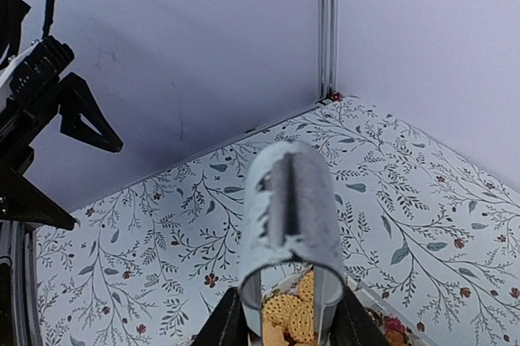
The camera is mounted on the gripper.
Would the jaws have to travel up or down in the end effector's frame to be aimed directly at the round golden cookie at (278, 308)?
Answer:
down
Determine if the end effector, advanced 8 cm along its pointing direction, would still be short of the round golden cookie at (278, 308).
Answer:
yep
